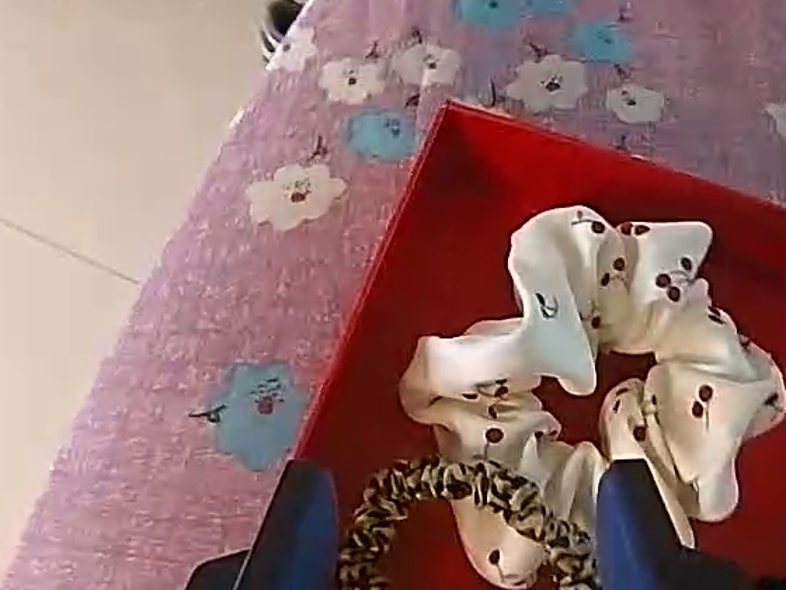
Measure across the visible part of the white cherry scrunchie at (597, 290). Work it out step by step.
Actual size ≈ 7.1 cm
Edges: (542, 491), (683, 222)
Apparent size = √((683 - 542)² + (491 - 222)²) = 304 px
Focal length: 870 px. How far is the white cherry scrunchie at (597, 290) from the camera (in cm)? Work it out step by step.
Depth = focal length · actual size / apparent size = 870 · 7.1 / 304 = 20.3 cm
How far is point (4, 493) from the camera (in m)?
0.925
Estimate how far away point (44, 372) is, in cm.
100.2
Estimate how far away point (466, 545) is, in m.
0.185
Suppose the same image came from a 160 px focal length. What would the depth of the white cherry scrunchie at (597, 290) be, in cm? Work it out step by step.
Depth = focal length · actual size / apparent size = 160 · 7.1 / 304 = 3.7 cm
